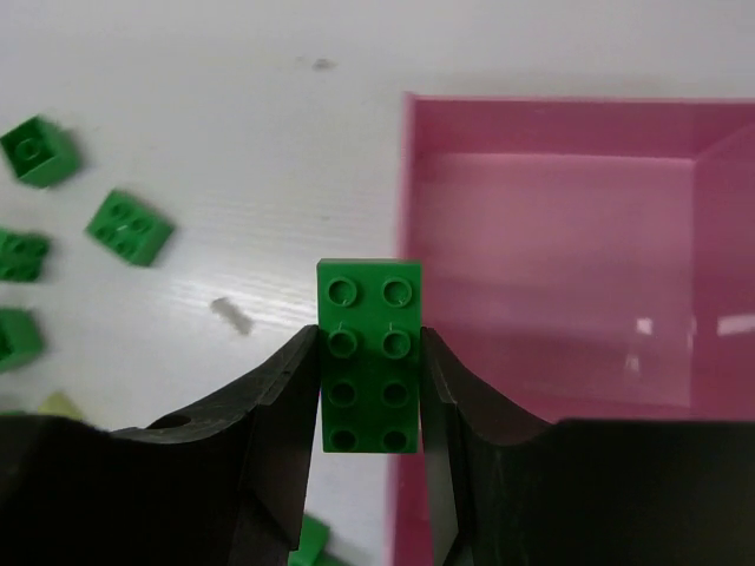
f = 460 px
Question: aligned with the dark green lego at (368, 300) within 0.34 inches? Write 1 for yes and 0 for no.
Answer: 0

